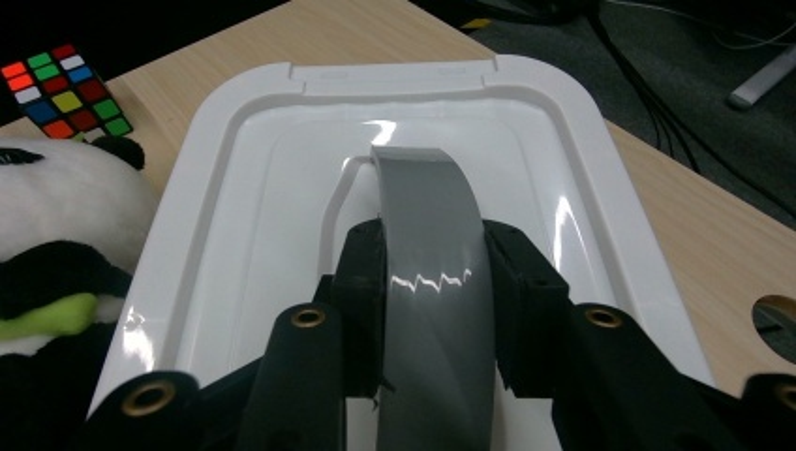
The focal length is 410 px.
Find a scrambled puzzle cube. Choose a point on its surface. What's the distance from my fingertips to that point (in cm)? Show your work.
Where the fingertips would meet: at (429, 249), depth ≈ 11.2 cm
Scrambled puzzle cube: at (64, 98), depth ≈ 30.7 cm
Ahead = object depth - fingertip depth = 30.7 - 11.2 = 19.5 cm
Right of the fingertips ≈ -26.1 cm
Down from the fingertips ≈ -10.3 cm
Total distance = √(ahead² + right² + down²) = √(19.5² + (-26.1)² + (-10.3)²) = 34.2 cm
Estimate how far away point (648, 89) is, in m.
1.356
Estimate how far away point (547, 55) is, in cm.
144.3
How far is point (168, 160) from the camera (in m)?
0.340
